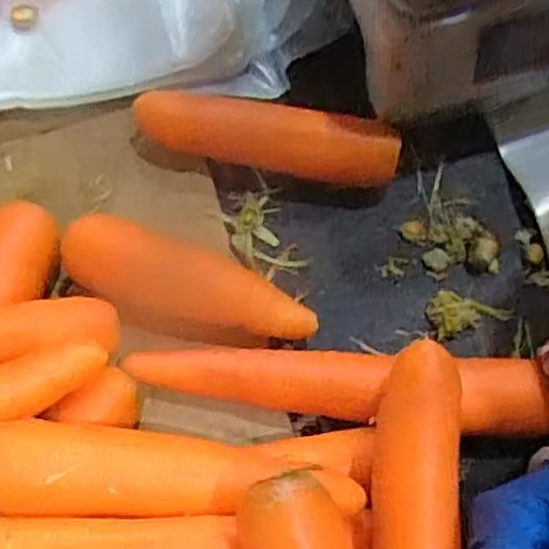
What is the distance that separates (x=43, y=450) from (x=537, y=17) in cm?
31.2

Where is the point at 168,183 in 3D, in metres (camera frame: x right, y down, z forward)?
(-0.060, -0.050, 0.392)

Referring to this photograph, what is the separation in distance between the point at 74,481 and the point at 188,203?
174 millimetres

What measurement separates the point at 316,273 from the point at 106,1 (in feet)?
0.663

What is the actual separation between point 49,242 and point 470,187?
22.9 cm

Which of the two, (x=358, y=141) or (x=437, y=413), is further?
(x=358, y=141)

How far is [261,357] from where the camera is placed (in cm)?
33.5

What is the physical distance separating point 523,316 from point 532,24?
146 mm

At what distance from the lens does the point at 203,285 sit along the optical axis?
13.51 inches

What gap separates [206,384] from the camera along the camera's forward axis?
1.098ft

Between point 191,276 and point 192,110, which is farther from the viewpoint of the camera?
point 192,110

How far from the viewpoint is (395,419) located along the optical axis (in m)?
0.294

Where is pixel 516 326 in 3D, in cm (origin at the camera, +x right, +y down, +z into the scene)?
(12.5, 2.7, 35.9)

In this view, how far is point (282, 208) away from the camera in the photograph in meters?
0.389

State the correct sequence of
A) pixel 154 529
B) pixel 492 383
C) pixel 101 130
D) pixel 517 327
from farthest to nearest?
pixel 101 130 > pixel 517 327 > pixel 492 383 > pixel 154 529

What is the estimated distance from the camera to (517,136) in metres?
0.396

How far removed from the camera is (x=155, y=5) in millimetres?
421

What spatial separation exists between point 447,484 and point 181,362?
13.9 cm

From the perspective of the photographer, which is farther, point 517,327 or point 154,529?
point 517,327

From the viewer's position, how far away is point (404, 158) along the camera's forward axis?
0.391m

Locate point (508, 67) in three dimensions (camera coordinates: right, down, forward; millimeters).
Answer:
(121, -106, 376)

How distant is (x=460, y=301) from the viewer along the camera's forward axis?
1.177 feet

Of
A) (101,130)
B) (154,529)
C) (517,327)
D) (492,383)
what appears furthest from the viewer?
(101,130)
